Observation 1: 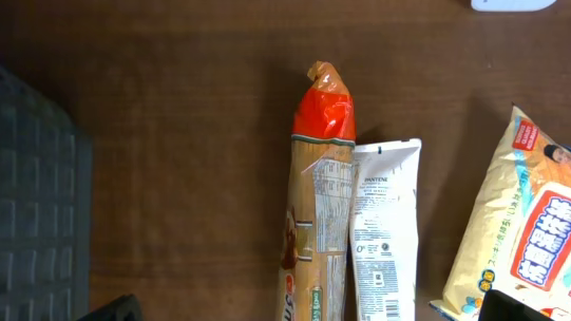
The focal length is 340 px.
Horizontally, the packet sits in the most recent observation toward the right.
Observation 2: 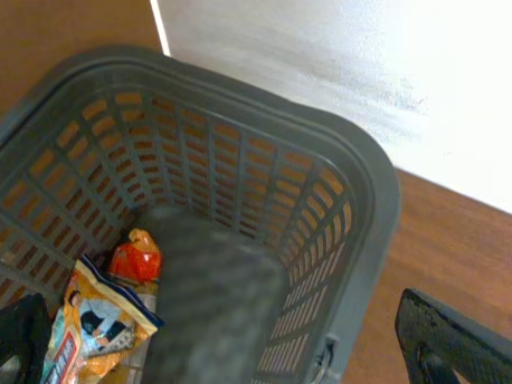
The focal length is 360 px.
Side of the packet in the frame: left.
